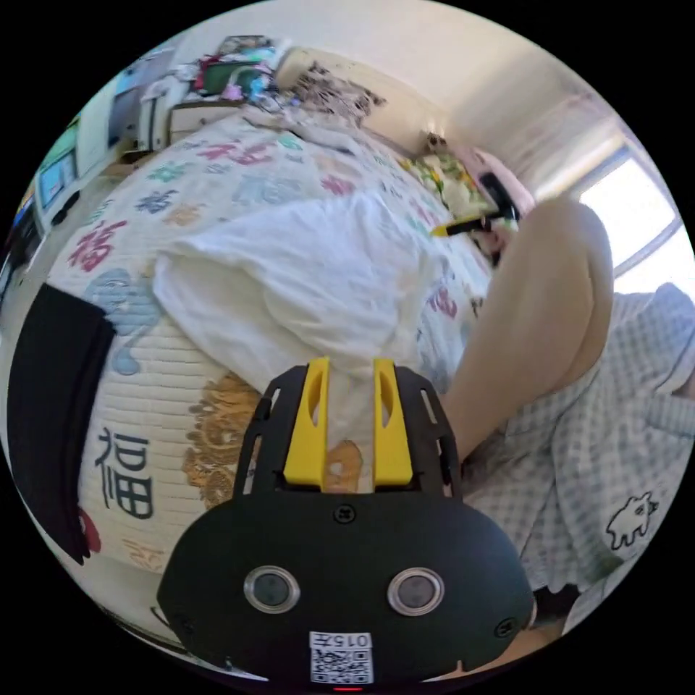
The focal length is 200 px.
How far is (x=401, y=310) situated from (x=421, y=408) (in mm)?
240

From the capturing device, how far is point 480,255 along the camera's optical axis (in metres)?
0.72

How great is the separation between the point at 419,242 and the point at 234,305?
418 millimetres

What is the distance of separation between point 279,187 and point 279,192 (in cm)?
1.7

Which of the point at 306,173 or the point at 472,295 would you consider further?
the point at 472,295

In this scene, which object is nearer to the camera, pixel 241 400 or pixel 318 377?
pixel 318 377

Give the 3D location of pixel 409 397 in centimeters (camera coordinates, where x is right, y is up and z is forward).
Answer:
(2.8, -2.0, 9.0)

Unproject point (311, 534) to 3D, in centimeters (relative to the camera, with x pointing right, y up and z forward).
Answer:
(-1.0, -4.7, 4.0)

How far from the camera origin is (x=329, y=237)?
28.3 centimetres

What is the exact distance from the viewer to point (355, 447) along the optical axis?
0.675 ft

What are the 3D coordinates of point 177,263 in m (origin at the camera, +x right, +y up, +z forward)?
(-0.198, 0.103, 0.168)

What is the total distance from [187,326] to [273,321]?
0.293 ft

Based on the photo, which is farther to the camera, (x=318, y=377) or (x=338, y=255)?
(x=338, y=255)

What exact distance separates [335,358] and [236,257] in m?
0.17

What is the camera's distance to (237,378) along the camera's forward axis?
171 millimetres

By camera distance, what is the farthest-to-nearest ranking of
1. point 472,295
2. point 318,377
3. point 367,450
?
1. point 472,295
2. point 367,450
3. point 318,377

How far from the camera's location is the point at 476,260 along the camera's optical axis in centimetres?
63.7

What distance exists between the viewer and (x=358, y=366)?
0.766 ft

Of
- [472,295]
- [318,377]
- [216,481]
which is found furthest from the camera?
[472,295]

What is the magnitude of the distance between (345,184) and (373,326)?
1.289 ft

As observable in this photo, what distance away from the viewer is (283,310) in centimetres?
21.2

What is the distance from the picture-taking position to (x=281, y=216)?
25.6 centimetres

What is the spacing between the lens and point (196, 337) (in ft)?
0.53
